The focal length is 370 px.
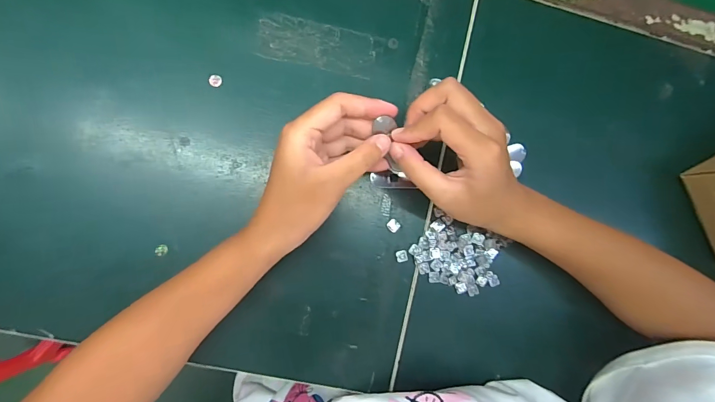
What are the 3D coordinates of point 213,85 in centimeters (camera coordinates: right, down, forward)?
(-12.6, -10.1, 32.0)

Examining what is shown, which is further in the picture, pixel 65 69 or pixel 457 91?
pixel 65 69

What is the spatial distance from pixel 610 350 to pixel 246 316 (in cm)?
33.9

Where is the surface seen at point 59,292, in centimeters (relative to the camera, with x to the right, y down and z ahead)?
(-25.4, 7.8, 30.3)

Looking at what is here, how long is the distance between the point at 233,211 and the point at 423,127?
17.9 centimetres

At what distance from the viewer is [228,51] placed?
0.324 m

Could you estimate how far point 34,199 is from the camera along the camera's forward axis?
304mm

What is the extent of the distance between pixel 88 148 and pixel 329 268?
231mm

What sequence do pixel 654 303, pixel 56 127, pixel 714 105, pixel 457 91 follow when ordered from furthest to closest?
pixel 714 105 → pixel 654 303 → pixel 56 127 → pixel 457 91

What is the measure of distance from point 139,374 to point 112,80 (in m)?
0.240

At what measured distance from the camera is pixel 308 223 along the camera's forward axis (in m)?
0.263

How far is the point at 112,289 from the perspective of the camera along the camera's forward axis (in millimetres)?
309

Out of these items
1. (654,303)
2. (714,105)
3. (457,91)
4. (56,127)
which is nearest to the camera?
(457,91)

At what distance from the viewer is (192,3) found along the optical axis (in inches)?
12.64

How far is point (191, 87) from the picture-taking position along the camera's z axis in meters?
0.318

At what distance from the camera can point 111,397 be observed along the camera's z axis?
0.814 ft

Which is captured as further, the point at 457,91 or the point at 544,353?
the point at 544,353

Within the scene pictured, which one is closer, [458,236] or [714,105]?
[458,236]

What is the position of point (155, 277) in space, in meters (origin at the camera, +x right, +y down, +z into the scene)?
(-0.175, 0.067, 0.312)

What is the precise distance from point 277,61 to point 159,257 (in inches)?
7.92

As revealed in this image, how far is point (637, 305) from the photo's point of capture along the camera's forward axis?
0.343m

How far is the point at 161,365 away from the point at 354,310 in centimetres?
15.9

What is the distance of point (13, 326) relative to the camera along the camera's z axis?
11.49 inches
